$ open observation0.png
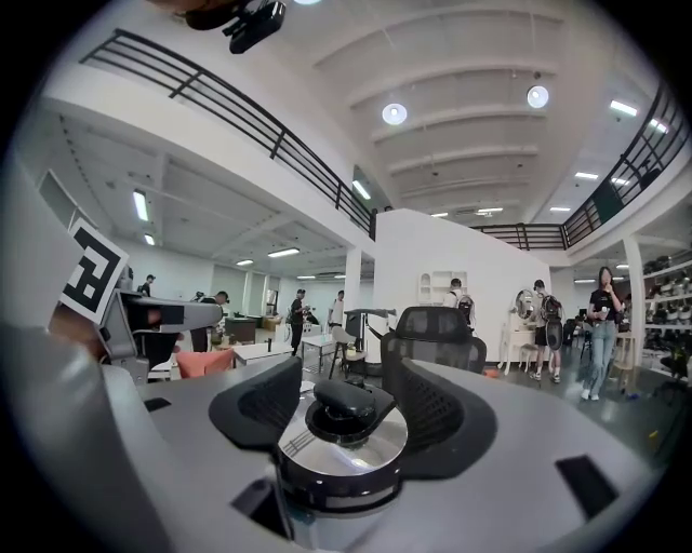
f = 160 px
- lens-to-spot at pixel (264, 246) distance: 418 centimetres
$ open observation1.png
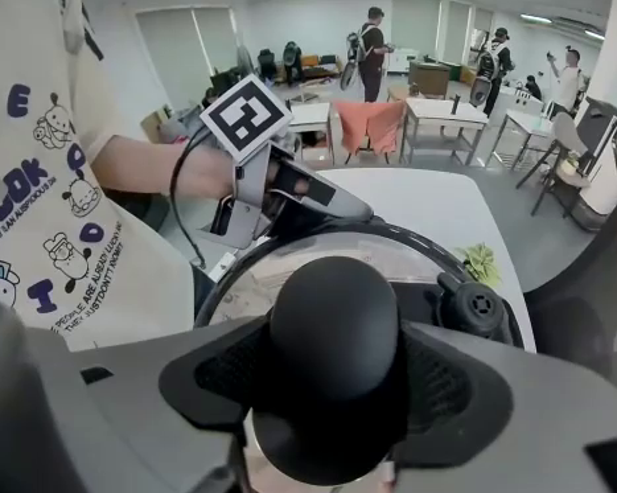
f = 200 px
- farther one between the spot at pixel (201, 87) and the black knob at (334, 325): The spot at pixel (201, 87)
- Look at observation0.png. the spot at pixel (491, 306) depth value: 257 centimetres
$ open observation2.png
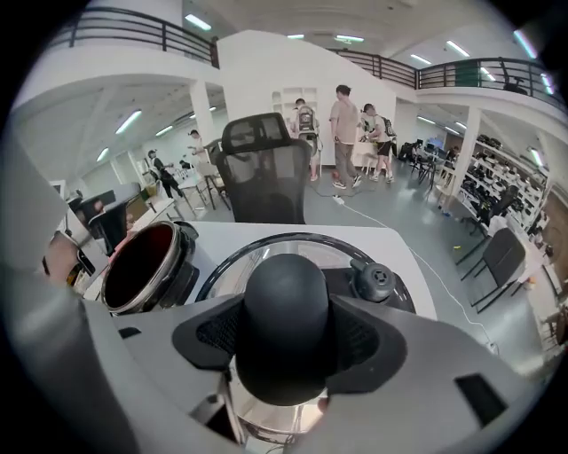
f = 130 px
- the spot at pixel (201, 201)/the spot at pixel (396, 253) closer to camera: The spot at pixel (396, 253)
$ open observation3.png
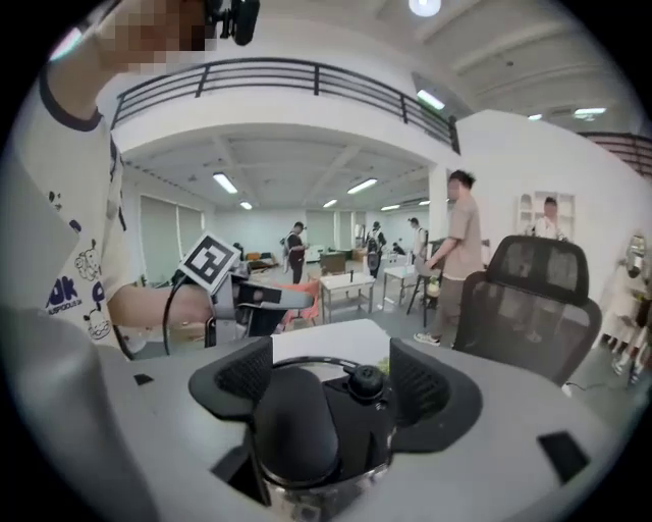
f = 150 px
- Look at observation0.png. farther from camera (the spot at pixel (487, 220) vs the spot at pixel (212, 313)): The spot at pixel (487, 220)
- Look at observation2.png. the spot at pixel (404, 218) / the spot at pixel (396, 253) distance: 195 centimetres
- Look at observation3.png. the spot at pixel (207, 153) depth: 190 centimetres
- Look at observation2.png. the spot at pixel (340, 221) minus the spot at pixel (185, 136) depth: -254 centimetres
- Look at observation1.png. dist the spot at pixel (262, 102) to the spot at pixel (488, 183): 213 centimetres
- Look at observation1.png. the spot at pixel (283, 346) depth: 8 centimetres
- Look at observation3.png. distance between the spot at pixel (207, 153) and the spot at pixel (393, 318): 402 centimetres
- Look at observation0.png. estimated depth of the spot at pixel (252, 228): 292 centimetres
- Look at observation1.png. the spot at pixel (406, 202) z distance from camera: 46 centimetres
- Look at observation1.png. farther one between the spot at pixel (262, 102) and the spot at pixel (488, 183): The spot at pixel (488, 183)
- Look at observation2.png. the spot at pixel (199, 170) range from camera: 174 centimetres
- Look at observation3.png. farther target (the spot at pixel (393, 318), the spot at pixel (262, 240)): The spot at pixel (262, 240)
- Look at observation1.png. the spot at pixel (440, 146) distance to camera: 153 centimetres
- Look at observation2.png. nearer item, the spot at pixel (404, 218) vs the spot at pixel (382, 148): The spot at pixel (404, 218)
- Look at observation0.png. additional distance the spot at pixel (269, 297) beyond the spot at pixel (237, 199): 389 centimetres
